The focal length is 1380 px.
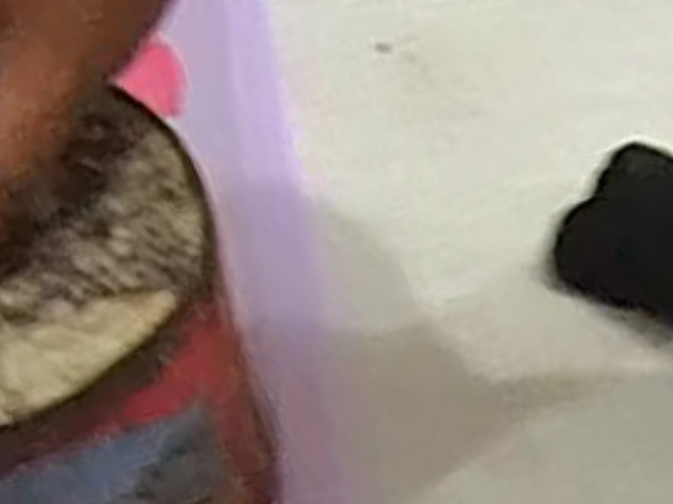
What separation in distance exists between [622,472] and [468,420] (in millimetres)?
61

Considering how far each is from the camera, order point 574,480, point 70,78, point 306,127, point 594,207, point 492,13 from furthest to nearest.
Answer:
1. point 492,13
2. point 306,127
3. point 594,207
4. point 574,480
5. point 70,78

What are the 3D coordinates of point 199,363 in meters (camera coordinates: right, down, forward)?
(-0.039, 0.032, 0.397)

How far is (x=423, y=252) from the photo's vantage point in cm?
59.9

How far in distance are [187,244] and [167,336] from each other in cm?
2.8

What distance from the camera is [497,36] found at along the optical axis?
70.4cm

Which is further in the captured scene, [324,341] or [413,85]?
[413,85]

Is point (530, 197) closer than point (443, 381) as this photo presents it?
No

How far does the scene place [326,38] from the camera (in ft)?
2.328

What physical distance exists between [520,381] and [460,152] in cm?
13.7

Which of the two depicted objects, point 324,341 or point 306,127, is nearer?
point 324,341

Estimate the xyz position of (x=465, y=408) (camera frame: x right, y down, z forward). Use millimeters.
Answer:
(50, 61, 540)

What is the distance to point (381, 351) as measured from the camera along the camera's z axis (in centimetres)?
55.7

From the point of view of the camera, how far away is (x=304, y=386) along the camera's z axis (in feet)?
1.776

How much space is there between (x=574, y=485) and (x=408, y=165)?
182mm

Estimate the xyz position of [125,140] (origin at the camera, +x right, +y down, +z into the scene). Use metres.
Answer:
(-0.064, -0.034, 0.422)

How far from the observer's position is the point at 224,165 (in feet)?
2.037

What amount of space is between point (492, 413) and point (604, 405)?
0.142 feet

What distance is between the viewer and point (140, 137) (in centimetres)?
42.2

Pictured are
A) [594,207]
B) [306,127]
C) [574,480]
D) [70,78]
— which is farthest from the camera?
[306,127]

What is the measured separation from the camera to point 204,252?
39.4 cm

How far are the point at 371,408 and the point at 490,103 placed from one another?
195 mm

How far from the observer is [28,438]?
36.6cm
